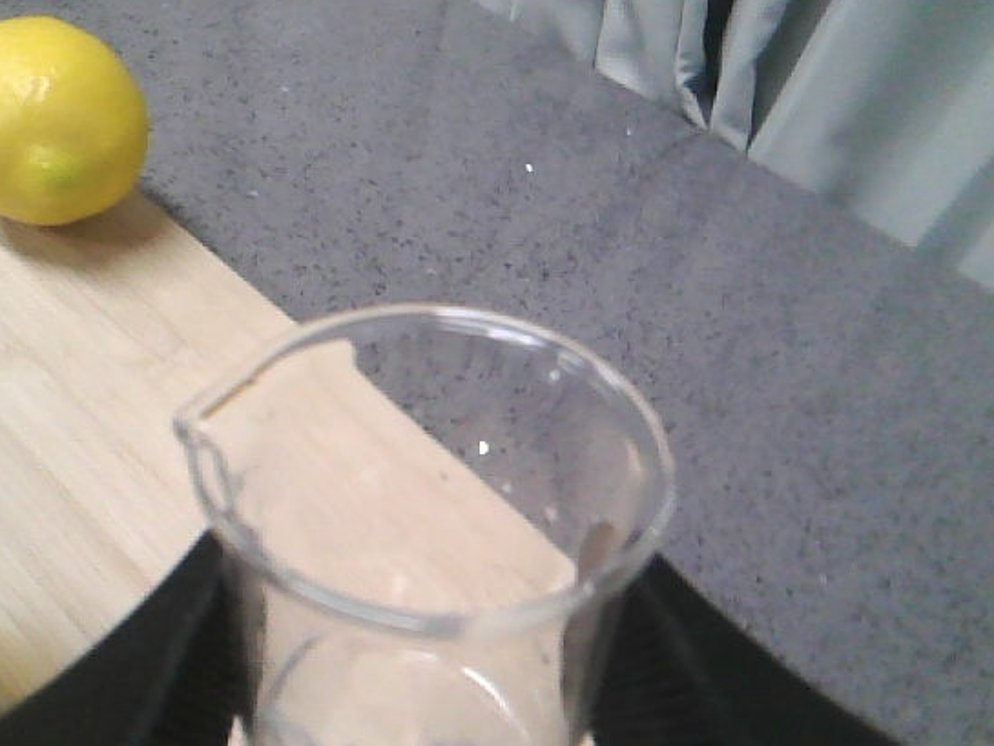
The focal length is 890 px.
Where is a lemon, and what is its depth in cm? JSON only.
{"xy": [42, 121], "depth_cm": 26.9}
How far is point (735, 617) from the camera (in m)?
0.286
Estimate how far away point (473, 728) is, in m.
0.088
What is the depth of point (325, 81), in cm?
47.0
